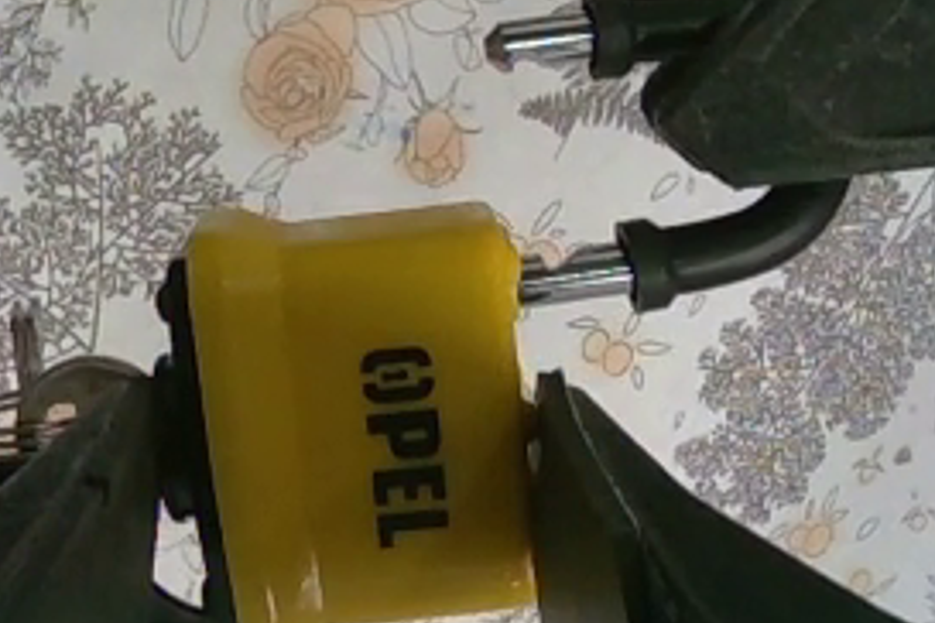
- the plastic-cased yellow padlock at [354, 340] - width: 3.3 cm
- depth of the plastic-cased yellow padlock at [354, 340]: 14.0 cm
